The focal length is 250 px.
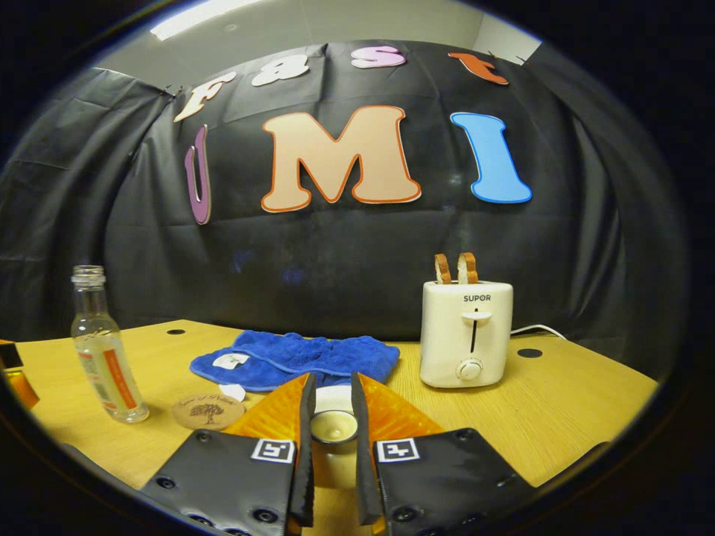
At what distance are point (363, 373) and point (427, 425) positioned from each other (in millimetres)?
244

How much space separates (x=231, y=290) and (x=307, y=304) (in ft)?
0.78

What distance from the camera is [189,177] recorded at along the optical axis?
1.922 ft

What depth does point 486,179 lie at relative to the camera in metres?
0.48

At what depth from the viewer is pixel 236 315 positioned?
2.027 feet

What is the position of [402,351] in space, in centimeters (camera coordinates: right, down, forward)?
(10.5, 21.2, 50.2)

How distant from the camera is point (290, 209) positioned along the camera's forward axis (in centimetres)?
54.6

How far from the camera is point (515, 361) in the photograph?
353mm

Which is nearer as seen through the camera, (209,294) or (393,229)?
(393,229)

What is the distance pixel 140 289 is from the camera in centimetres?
57.6

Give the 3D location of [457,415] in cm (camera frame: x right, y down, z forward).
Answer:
(13.1, 20.6, 22.5)

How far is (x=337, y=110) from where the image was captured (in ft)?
1.74

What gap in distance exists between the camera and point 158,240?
0.63 metres

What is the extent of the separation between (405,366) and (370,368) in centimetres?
12.7

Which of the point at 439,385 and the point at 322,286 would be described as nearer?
the point at 439,385

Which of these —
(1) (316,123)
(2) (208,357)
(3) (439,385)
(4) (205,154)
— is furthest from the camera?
(1) (316,123)

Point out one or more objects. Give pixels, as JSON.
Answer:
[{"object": "table", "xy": [559, 409]}, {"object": "bottle", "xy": [101, 350]}]

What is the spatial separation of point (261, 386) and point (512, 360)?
1.484ft
